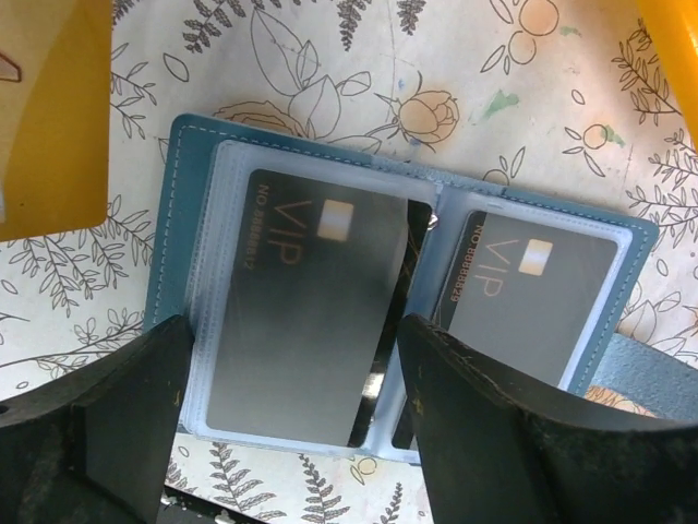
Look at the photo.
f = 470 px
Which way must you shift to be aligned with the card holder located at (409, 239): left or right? Right
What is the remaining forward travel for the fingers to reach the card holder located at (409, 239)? 1.4 cm
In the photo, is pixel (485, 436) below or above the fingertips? Below
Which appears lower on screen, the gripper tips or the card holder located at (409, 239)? The gripper tips
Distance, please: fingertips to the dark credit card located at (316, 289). 1.6 cm
